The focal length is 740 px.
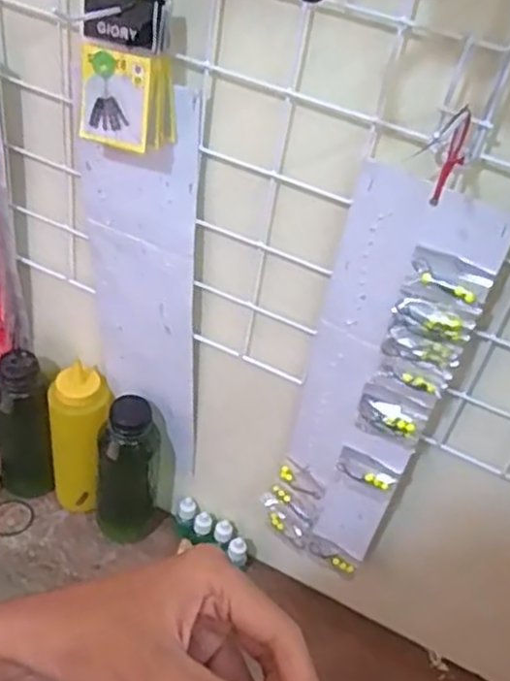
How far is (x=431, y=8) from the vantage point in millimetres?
411

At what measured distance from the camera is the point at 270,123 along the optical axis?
491 mm

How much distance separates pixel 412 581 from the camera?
2.334 ft

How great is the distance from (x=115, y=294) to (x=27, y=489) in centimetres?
30.2

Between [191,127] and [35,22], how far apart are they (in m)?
0.14

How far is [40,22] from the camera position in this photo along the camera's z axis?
52.5cm

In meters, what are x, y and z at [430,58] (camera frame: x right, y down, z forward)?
(0.099, -0.160, 0.429)

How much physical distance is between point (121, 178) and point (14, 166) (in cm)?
12.4

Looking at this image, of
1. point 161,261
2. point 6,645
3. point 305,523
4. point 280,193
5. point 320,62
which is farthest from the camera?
point 305,523

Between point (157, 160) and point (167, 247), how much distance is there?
7.5 centimetres

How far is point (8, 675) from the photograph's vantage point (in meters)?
0.31

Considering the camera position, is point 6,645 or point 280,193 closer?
point 6,645

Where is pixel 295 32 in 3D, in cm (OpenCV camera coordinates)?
(2.4, -18.4, 44.7)

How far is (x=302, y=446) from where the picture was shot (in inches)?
25.33

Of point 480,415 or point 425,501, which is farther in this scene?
point 425,501

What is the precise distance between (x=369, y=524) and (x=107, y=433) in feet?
0.85

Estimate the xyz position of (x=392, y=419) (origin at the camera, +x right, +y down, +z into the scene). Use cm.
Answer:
(10.0, 5.8, 55.3)

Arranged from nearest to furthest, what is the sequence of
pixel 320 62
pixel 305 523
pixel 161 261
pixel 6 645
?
pixel 6 645 < pixel 320 62 < pixel 161 261 < pixel 305 523

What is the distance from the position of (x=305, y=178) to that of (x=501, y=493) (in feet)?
0.95

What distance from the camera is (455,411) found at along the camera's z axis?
0.56 metres

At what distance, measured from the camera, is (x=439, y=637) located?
0.74 m

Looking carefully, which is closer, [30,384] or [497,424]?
[497,424]

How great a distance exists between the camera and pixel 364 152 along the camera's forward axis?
1.553 feet
